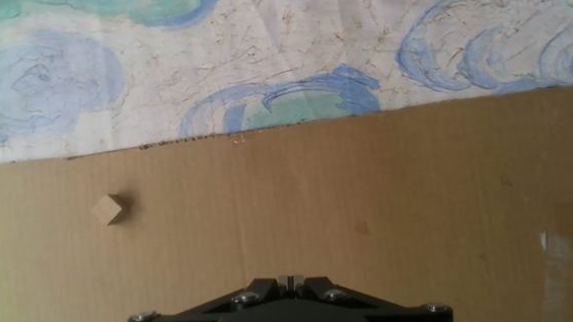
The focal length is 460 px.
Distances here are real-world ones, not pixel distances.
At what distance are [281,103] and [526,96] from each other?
0.229m

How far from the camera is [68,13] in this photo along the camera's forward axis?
1.450 ft

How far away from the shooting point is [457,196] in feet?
1.367

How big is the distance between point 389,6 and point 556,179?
222mm

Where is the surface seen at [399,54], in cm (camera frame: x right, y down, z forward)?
(10.7, -10.1, 43.1)

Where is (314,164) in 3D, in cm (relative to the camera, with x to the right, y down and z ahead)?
(2.6, 0.3, 42.4)

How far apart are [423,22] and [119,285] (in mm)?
373

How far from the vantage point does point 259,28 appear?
43.7cm

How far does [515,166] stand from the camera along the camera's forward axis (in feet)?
1.368

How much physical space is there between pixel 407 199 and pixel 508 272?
11.1cm

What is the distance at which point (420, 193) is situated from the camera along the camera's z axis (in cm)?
41.8

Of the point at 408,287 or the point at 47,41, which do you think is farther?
the point at 47,41

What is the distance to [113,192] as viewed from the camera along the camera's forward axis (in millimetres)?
429

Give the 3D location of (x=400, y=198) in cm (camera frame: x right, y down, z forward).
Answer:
(10.4, 3.5, 41.9)

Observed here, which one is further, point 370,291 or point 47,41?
point 47,41

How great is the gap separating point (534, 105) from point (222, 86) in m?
0.293

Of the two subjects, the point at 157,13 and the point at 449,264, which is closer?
the point at 449,264

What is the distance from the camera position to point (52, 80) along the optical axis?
17.30 inches

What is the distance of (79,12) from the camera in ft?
1.450

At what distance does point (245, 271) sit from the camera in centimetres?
42.0

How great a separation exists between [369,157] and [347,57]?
9.8 centimetres
